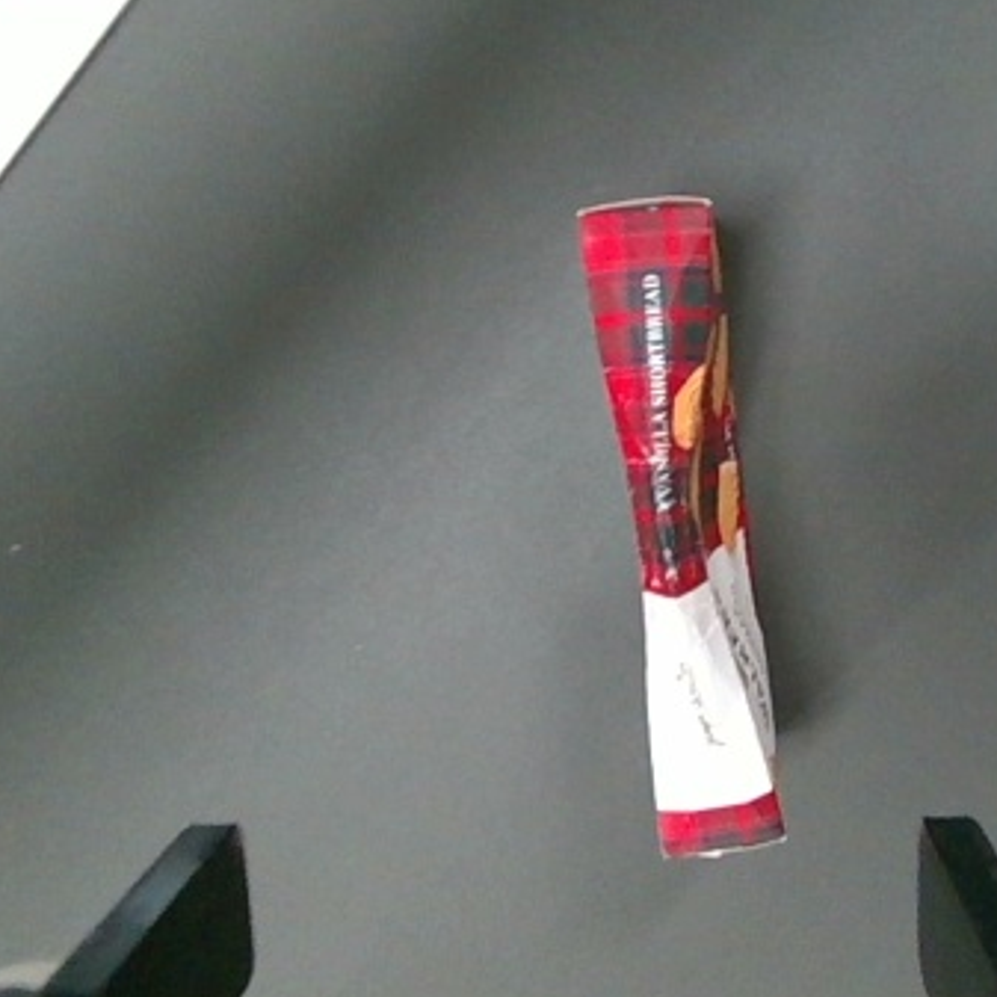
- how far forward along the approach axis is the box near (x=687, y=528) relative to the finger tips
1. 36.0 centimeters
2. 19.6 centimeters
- 2
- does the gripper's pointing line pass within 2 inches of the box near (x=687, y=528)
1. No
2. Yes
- 2
